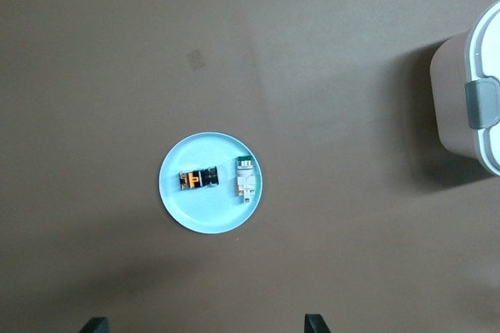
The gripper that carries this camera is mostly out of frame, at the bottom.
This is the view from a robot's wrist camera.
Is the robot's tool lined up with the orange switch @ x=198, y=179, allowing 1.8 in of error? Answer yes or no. no
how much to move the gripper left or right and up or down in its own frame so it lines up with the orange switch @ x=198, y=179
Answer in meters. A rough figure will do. left 0.04 m and up 0.06 m
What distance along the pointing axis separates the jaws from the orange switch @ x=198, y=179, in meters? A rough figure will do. 0.42 m
